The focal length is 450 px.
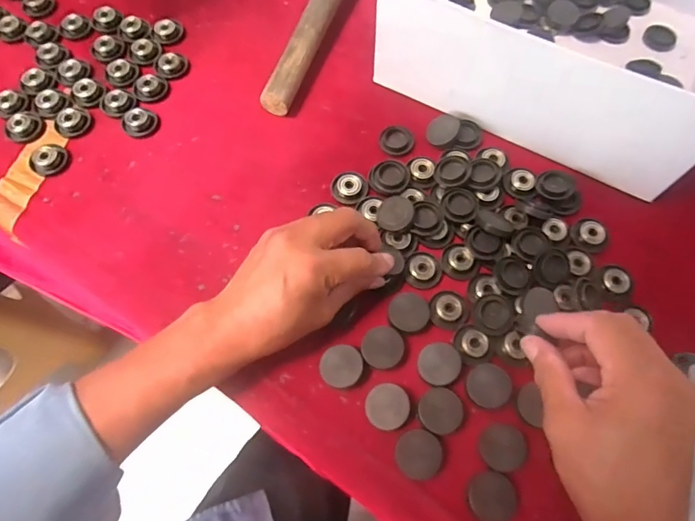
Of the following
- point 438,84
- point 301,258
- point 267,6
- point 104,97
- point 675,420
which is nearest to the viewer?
point 675,420

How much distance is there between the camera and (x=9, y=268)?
0.515 metres

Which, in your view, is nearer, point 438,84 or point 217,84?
point 438,84

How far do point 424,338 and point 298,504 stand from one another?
10.01 inches

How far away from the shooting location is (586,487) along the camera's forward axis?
0.758 ft

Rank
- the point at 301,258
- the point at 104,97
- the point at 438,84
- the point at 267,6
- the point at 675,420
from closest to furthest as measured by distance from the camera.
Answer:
1. the point at 675,420
2. the point at 301,258
3. the point at 438,84
4. the point at 104,97
5. the point at 267,6

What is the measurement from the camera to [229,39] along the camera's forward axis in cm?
49.7

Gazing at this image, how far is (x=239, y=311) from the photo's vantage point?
0.310 m

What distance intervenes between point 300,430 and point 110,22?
18.25 inches

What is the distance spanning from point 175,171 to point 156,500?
600 millimetres

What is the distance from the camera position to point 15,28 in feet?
1.634

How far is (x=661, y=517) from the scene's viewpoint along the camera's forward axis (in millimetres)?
211

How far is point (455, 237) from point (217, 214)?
0.216 metres

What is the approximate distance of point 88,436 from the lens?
0.290m

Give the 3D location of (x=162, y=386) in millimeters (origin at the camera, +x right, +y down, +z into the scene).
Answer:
(-121, 83, 302)

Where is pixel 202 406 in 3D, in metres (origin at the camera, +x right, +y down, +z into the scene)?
(-0.257, 0.258, 0.813)

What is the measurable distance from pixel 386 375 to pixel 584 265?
0.191m

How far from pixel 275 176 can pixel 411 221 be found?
13.9cm

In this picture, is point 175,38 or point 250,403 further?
point 175,38

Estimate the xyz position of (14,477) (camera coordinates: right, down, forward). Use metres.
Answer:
(-0.194, 0.127, 0.273)

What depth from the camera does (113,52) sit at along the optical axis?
479 mm

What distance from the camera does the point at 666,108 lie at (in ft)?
1.051

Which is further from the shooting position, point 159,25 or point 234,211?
point 159,25
